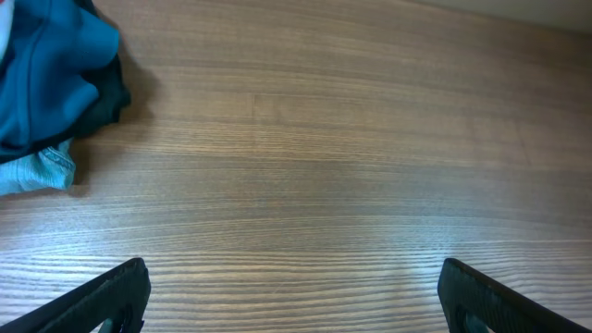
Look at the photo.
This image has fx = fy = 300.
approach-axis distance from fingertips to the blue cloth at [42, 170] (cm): 18.8
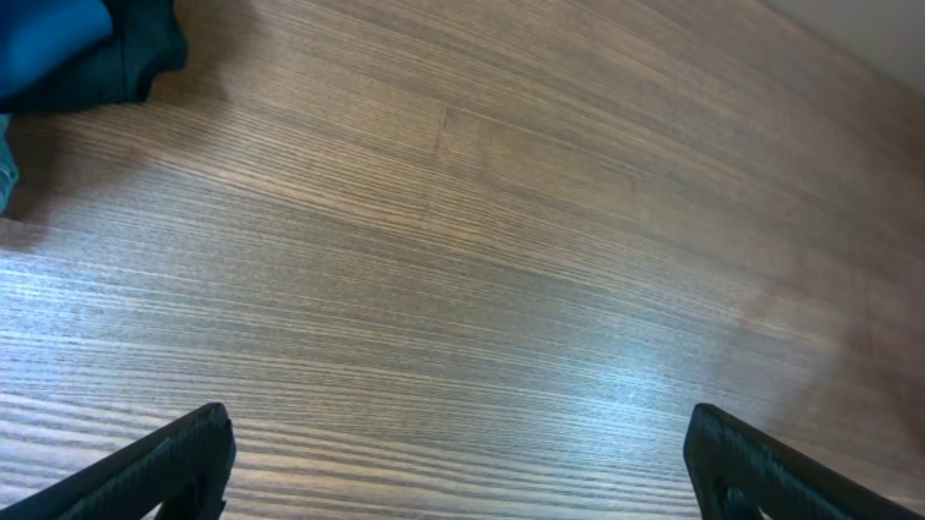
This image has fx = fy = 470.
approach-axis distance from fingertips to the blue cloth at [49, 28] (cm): 13.3
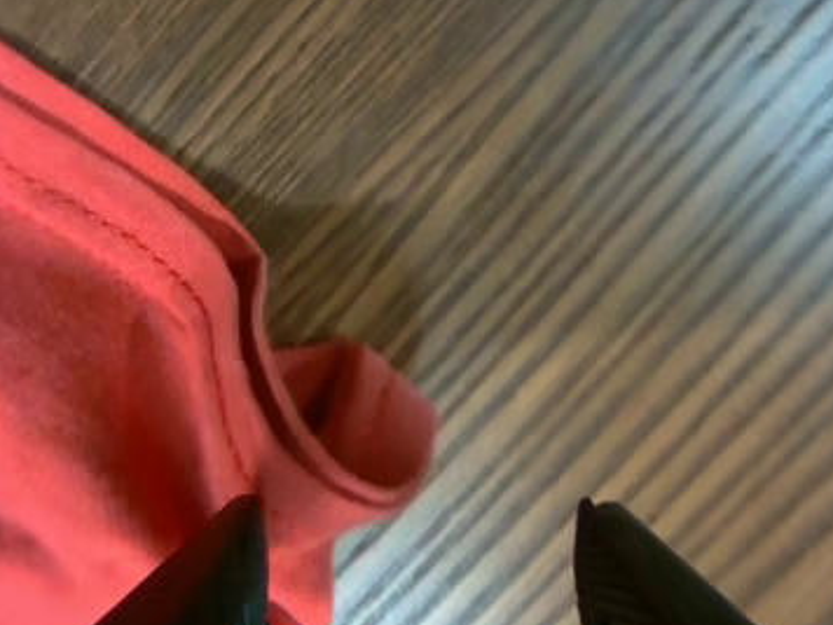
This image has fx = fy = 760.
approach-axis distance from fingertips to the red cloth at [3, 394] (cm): 2.8
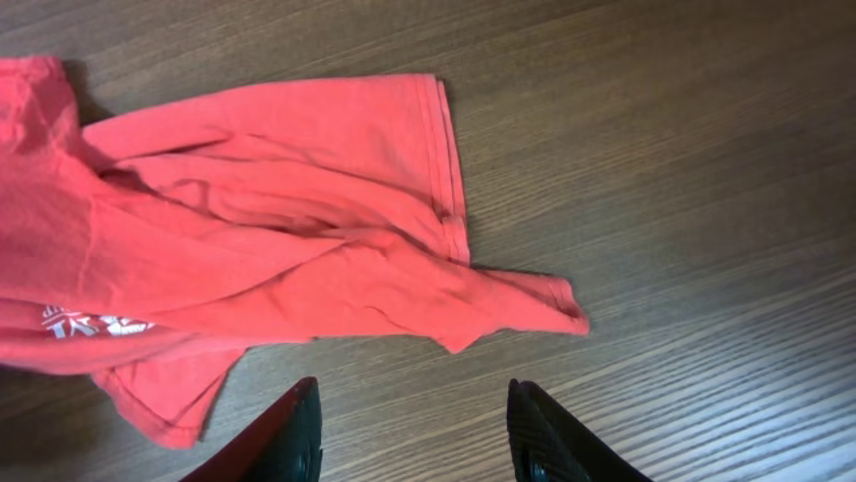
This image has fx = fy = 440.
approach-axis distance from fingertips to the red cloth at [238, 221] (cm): 22.8
